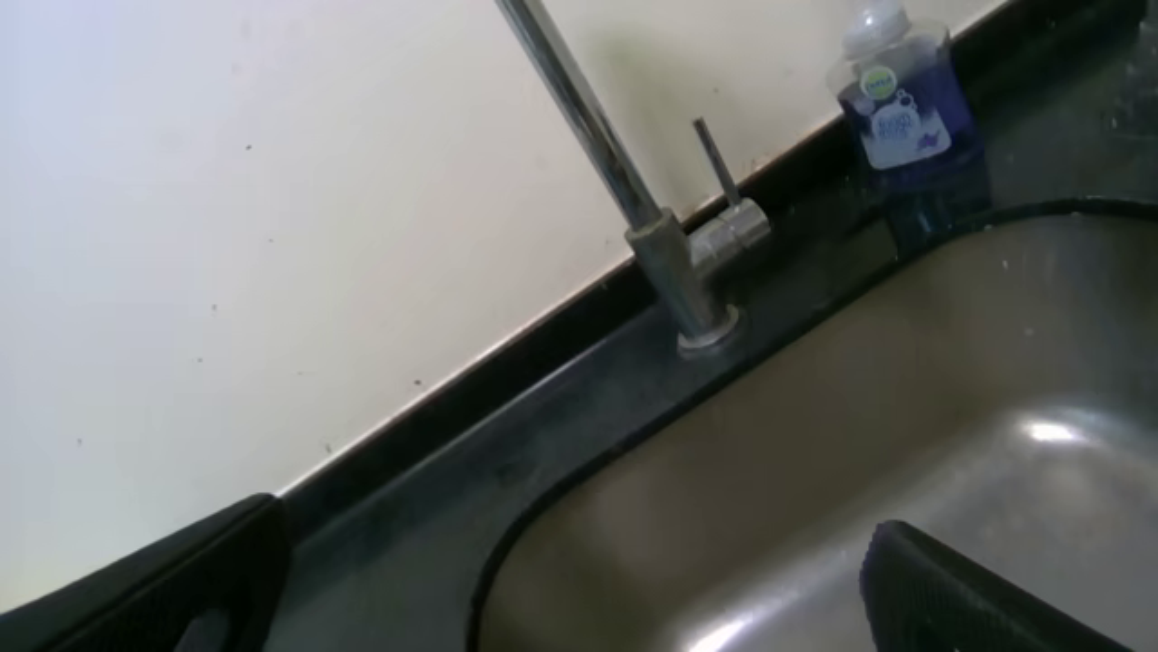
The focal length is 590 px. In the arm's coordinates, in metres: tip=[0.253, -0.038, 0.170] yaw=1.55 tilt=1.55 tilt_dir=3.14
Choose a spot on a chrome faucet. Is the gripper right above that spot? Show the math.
Chrome faucet: at (623, 172)
Where the gripper would land: below the image
Offset right in the image ≈ 0.007 m
Offset up in the image ≈ 0.307 m
Image right, in the arm's axes = (cos(yaw), sin(yaw)) = (cos(1.55), sin(1.55)) = (0.021, 1.000)
Image up, in the arm's axes = (-sin(yaw), cos(yaw)) = (-1.000, 0.021)
Move = offset right × image right + offset up × image up = 0.007 × (0.021, 1.000) + 0.307 × (-1.000, 0.021) = (-0.307, 0.013) m
New position = tip + move = (0.253, -0.038) + (-0.307, 0.013) = (-0.054, -0.025) m
Length of the move = √((-0.307)² + 0.013²) = 0.307 m
Lined up (within 0.02 m)? 0.307 ≥ 0.02, so no
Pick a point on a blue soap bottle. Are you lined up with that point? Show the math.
Blue soap bottle: at (891, 100)
Where the gripper would land: below the image
Offset right in the image ≈ 0.182 m
Offset up in the image ≈ 0.373 m
Image right, in the arm's axes = (cos(yaw), sin(yaw)) = (cos(1.55), sin(1.55)) = (0.021, 1.000)
Image up, in the arm's axes = (-sin(yaw), cos(yaw)) = (-1.000, 0.021)
Move = offset right × image right + offset up × image up = 0.182 × (0.021, 1.000) + 0.373 × (-1.000, 0.021) = (-0.369, 0.190) m
New position = tip + move = (0.253, -0.038) + (-0.369, 0.190) = (-0.116, 0.152) m
Length of the move = √((-0.369)² + 0.190²) = 0.415 m
Lined up (within 0.02 m)? 0.415 ≥ 0.02, so no
